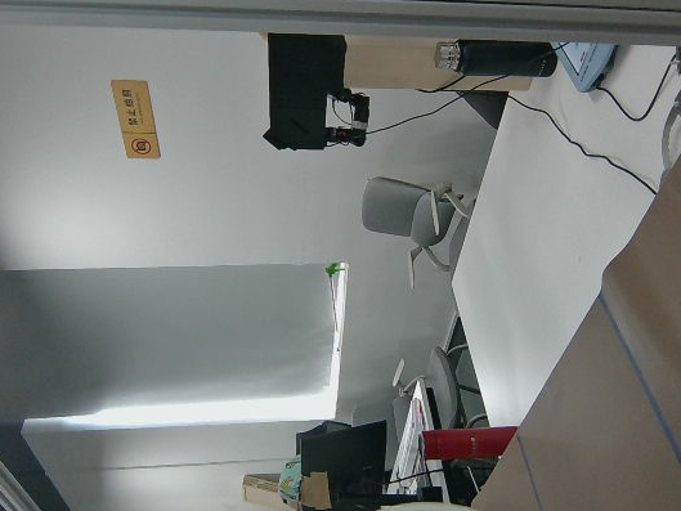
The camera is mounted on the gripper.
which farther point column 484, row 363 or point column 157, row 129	point column 157, row 129
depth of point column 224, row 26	0.46 m
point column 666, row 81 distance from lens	0.81 m
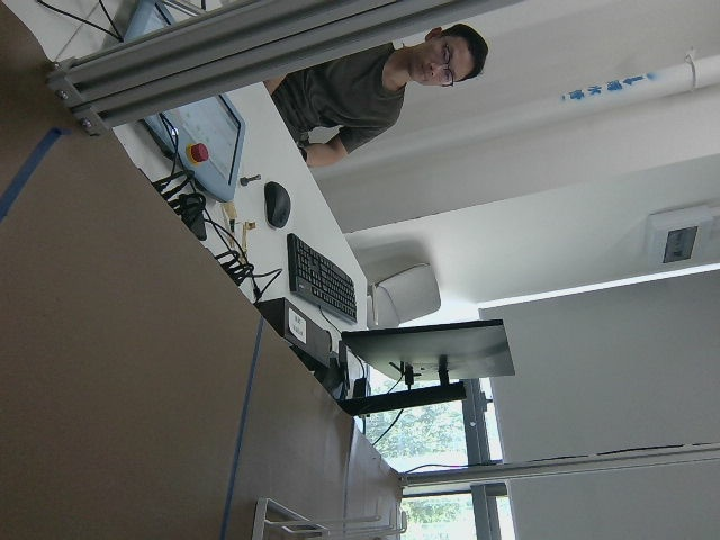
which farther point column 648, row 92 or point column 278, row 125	point column 648, row 92
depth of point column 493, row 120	2.35 m
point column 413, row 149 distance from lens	2.46 m
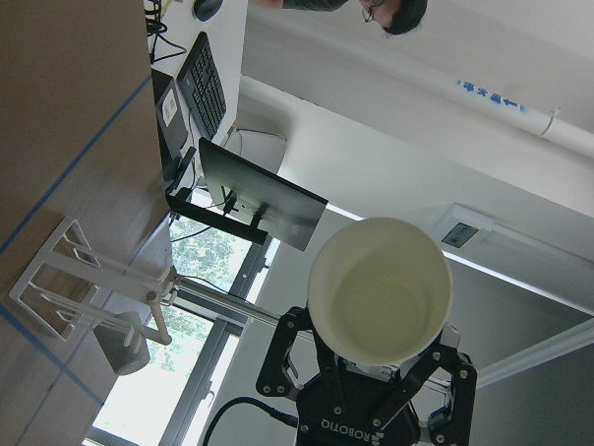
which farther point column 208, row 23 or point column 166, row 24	point column 208, row 23
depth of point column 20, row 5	0.43 m
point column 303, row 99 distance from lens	2.32 m
